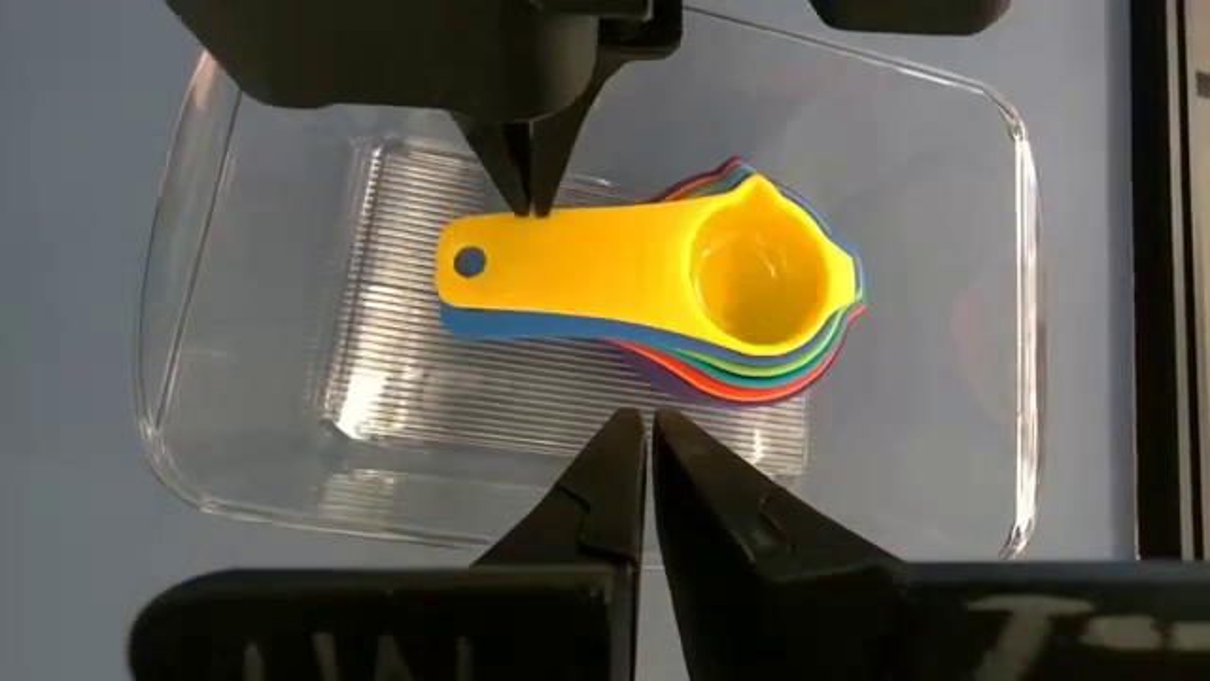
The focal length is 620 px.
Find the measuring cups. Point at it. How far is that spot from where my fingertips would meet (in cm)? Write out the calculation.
Where the fingertips would meet: at (662, 443), depth ≈ 10.9 cm
Measuring cups: at (653, 284), depth ≈ 18.9 cm
Forward = object depth − fingertip depth = 18.9 − 10.9 = 8.0 cm
Right of the fingertips ≈ 0.5 cm
Down from the fingertips ≈ -3.5 cm
Straight-line distance = √(forward² + right² + down²) = √(8.0² + 0.5² + (-3.5)²) = 8.7 cm
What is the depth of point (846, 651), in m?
0.040
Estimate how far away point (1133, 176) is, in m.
0.340
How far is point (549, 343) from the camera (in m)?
0.259
